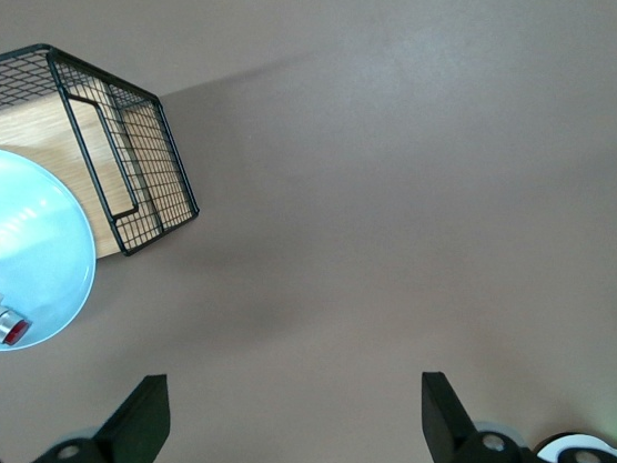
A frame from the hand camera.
- camera depth of the plate near (x=16, y=239): 403 mm
- camera depth of pixel (x=91, y=59): 528 mm
- camera range to pixel (x=273, y=303): 589 mm
- pixel (x=132, y=303) depth: 586 mm
- dist the plate near (x=16, y=239) to pixel (x=438, y=325): 510 mm
- distance camera to pixel (x=462, y=46): 532 mm
- pixel (x=525, y=20) camera range: 527 mm
- pixel (x=438, y=325) depth from viewpoint: 599 mm
